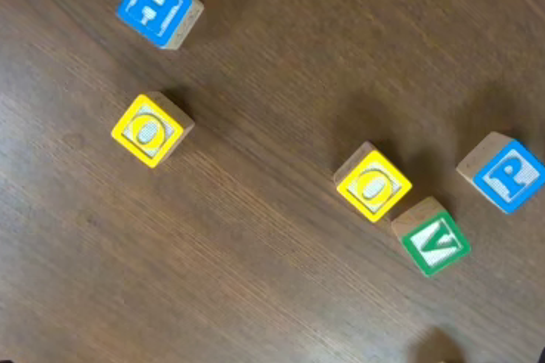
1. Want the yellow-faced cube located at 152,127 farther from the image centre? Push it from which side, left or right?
Right.
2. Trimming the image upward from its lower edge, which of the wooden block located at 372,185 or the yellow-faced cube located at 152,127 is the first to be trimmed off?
The wooden block.
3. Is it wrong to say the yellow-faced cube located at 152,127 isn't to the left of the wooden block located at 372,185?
Yes.
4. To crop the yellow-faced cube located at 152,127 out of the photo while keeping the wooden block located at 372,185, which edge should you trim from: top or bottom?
Top.
